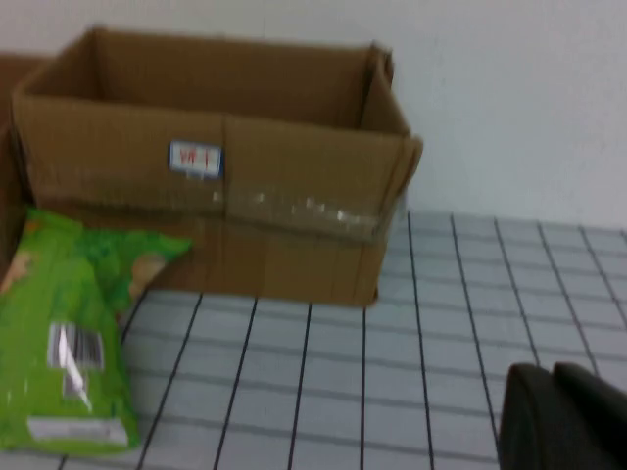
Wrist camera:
Ranking the green bag located at 70,333 and the point at 158,363 by distance from the camera, which comes out farther?
Answer:
point at 158,363
Is the camera closer to the point at 423,74 than to the point at 254,425?
Answer:
no
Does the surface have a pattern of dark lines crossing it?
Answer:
Yes, dark lines form a grid across the pale surface.
Tell me the distance between the camera and the point at 296,373. Use inches. Number only.
Answer:
18.3
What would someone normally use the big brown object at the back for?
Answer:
Storing or shipping things
which is nearer, the point at 154,89 or the point at 304,206
Answer:
point at 304,206
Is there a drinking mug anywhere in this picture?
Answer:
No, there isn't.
